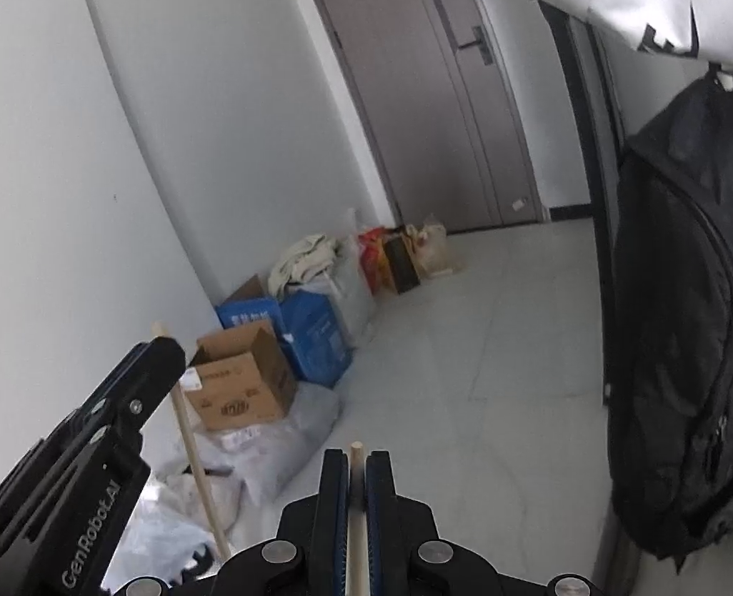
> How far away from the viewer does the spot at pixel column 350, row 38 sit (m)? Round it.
Depth: 2.10 metres.
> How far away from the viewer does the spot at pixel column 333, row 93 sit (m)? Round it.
Depth: 2.22 metres.
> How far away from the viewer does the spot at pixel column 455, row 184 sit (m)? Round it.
Depth: 2.32 metres.
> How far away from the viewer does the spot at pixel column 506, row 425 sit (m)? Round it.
Depth: 1.01 metres.
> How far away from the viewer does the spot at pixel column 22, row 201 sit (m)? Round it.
Depth: 0.80 metres.
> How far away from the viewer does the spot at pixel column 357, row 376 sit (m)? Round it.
Depth: 1.42 metres.
